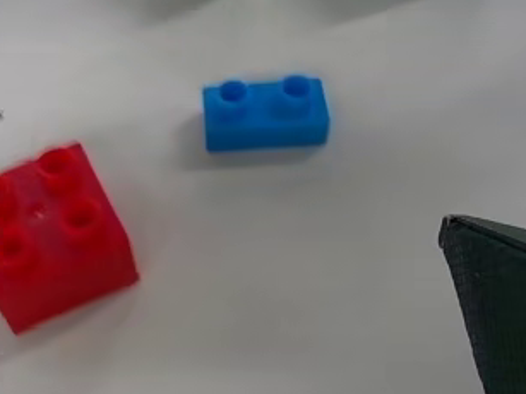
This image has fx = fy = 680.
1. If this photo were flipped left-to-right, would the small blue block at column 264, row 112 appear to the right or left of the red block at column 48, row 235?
left
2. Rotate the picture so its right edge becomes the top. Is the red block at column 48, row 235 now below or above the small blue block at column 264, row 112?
below
